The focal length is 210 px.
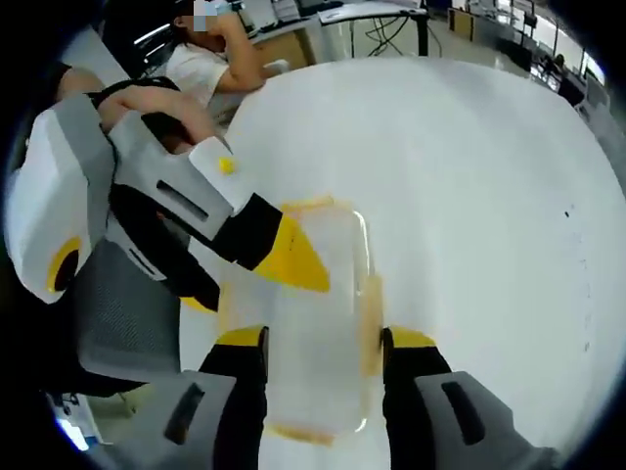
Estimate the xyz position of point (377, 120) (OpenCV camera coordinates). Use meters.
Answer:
(0.086, -0.178, 0.270)

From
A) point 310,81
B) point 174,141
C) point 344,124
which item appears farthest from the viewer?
point 310,81

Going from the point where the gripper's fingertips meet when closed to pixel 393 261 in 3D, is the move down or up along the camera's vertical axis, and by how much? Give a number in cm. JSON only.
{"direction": "up", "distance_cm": 3.2}

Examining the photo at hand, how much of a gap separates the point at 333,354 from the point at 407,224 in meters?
0.151

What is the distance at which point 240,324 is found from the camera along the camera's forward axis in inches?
8.32

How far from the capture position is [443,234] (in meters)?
0.189

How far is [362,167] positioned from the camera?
0.243 meters

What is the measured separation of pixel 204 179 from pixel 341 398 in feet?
0.685

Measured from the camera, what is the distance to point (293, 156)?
0.923 feet

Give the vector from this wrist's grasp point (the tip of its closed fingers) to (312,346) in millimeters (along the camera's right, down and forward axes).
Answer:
(-19, 51, 57)

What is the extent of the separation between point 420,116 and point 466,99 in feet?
0.460

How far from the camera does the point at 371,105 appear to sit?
289 mm

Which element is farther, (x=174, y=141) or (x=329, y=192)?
(x=329, y=192)

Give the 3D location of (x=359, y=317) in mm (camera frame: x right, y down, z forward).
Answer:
(37, 75, 184)

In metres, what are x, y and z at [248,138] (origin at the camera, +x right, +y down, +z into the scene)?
(-0.132, -0.183, 0.334)

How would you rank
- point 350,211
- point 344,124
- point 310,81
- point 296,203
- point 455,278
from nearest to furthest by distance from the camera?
1. point 455,278
2. point 350,211
3. point 296,203
4. point 344,124
5. point 310,81

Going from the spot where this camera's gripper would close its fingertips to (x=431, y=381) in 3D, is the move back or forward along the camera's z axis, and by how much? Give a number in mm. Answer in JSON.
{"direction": "back", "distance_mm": 77}

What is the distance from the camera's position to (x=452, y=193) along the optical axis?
20.1 cm

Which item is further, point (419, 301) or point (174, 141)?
point (419, 301)

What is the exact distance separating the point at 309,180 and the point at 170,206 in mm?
205

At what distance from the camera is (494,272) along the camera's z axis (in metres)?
0.158

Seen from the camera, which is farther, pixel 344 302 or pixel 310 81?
pixel 310 81

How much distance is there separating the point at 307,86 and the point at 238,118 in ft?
0.557

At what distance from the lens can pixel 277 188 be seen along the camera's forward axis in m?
0.265

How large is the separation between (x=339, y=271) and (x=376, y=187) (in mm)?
105

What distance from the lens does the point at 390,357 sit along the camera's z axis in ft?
0.258

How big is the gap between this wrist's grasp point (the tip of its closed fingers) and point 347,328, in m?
0.064
